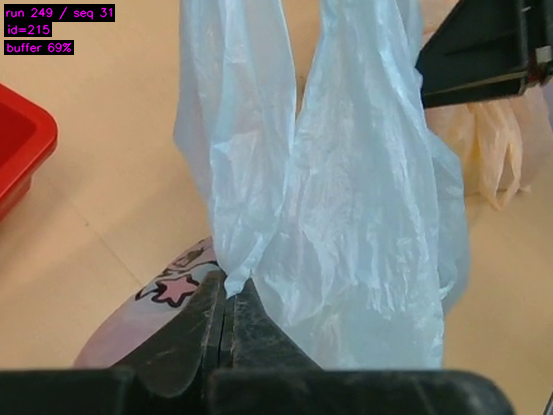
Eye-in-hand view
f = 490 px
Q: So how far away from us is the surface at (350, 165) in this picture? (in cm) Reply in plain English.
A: Looks like 15.5 cm.
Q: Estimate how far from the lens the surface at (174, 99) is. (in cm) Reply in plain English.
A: 46.7 cm or so.
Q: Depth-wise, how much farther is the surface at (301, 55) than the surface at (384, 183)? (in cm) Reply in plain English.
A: Roughly 42.1 cm.
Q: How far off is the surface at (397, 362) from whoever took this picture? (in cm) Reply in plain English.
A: I'd say 15.8 cm.
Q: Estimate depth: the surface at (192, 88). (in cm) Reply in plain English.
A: 14.2 cm, roughly.
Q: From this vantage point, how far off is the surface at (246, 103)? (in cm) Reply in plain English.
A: Its depth is about 13.9 cm.
